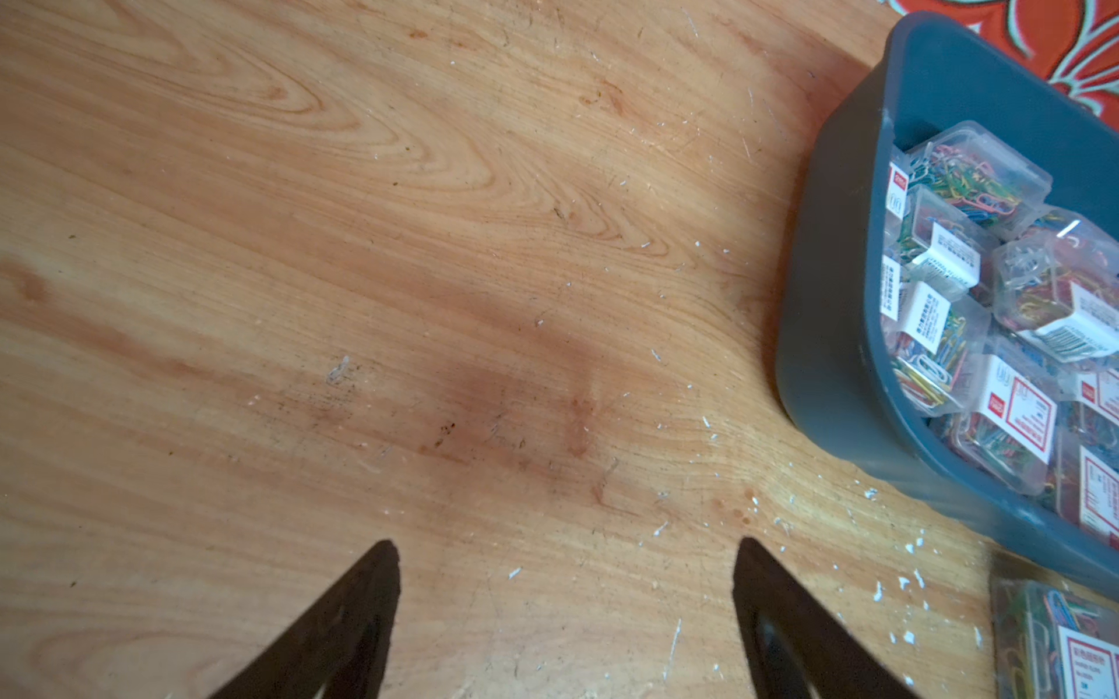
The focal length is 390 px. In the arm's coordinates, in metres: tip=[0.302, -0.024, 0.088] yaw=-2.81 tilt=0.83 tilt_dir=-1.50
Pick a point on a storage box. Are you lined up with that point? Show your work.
Storage box: pixel (834, 304)
Spot straight below the gripper: (519, 526)
Gap right in the picture ≈ 0.120 m
Gap up in the picture ≈ 0.082 m
Picture right, in the arm's axes = (cos(yaw), sin(yaw)) = (cos(-2.81), sin(-2.81)) = (-0.946, -0.326)
Picture up, in the arm's axes = (-sin(yaw), cos(yaw)) = (0.326, -0.946)
Move = gap right × picture right + gap up × picture up = 0.120 × (-0.946, -0.326) + 0.082 × (0.326, -0.946) = (-0.087, -0.117) m
Target = tip + move = (0.302, -0.024) + (-0.087, -0.117) = (0.215, -0.141) m
Distance to move = √((-0.087)² + (-0.117)²) = 0.146 m
Lined up (within 0.02 m)? 0.146 ≥ 0.02, so no
